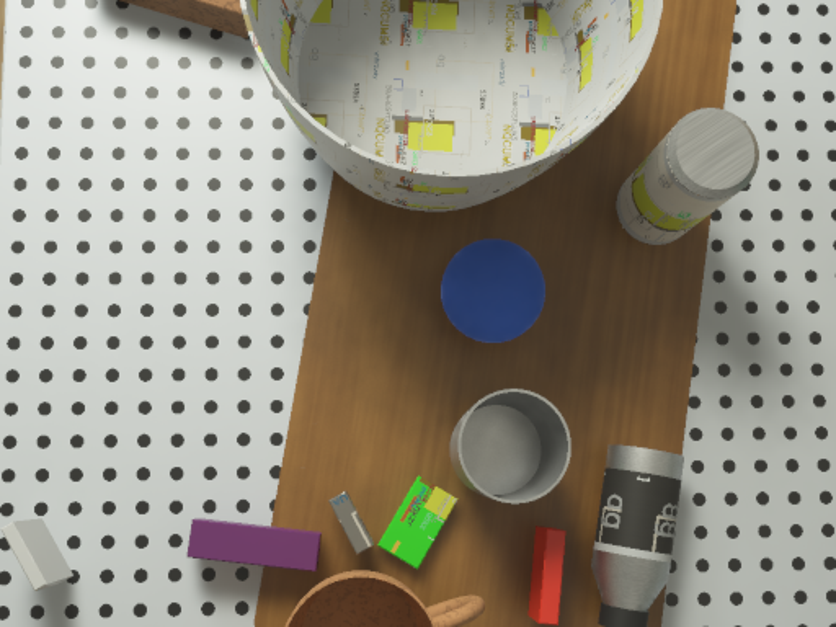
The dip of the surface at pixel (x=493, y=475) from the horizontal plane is 0°.
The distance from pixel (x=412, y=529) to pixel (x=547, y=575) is 9.1 cm.
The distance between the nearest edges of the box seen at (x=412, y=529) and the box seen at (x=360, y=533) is 0.4 cm.
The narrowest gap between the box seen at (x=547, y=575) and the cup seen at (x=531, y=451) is 2.3 cm.
